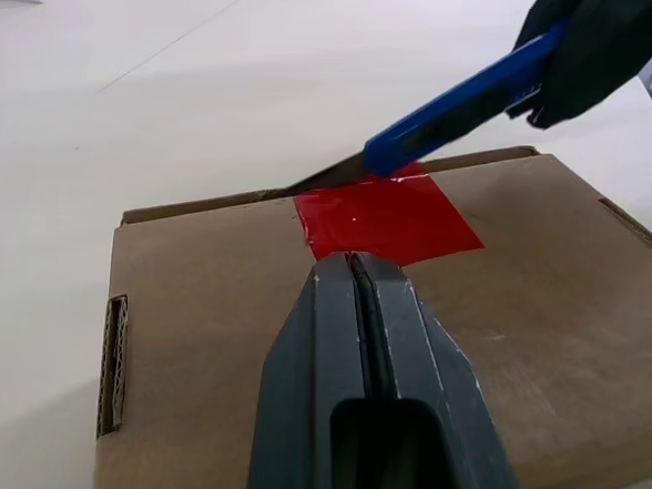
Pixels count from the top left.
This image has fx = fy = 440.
Measured from the camera, the closer of the tape at x=386, y=218 and the surface at x=286, y=328 is the surface at x=286, y=328.
The surface at x=404, y=246 has a depth from the camera of 121 millimetres.
As the crow flies, the surface at x=597, y=252 to the tape at x=386, y=218 is 60 millimetres.
From the look of it, the surface at x=597, y=252 is 123 millimetres from the camera.
From the viewpoint of this photo, the surface at x=549, y=323 is 104 millimetres away.
The photo places the surface at x=460, y=237 at a depth of 125 millimetres.
